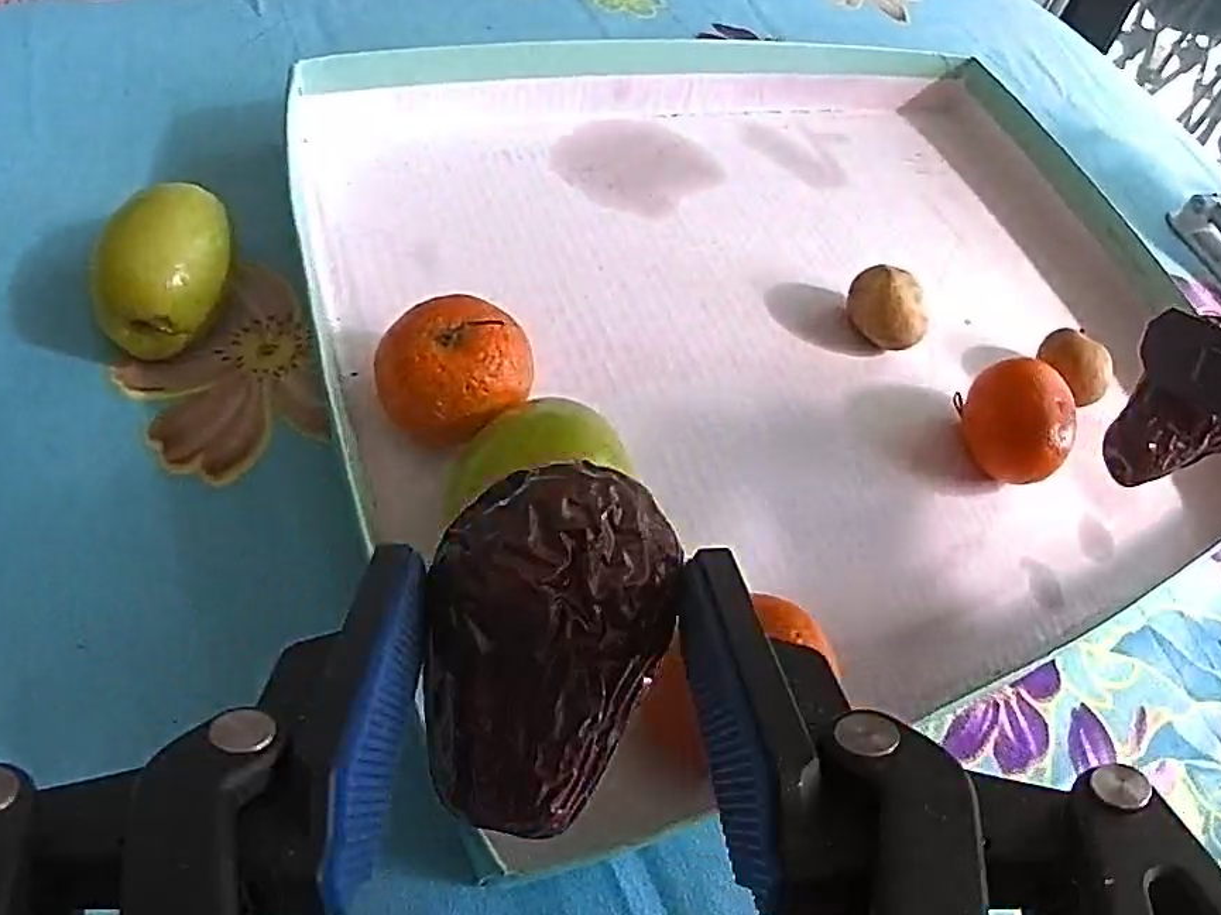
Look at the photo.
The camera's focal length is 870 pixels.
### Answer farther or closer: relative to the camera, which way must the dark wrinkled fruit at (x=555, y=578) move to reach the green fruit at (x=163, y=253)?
Farther.

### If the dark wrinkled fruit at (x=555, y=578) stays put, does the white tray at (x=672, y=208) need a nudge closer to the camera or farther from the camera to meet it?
Closer.

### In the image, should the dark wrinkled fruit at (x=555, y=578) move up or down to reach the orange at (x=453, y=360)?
Up.

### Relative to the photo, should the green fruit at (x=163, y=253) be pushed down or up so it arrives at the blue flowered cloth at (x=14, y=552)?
Down.

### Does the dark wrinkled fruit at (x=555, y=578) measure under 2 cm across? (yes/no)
No.

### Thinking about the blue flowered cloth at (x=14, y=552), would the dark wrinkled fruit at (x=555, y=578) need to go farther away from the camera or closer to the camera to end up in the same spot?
Farther.

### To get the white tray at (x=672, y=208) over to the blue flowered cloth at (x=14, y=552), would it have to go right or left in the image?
Left.

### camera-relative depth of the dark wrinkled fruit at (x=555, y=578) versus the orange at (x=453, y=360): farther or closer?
Closer.

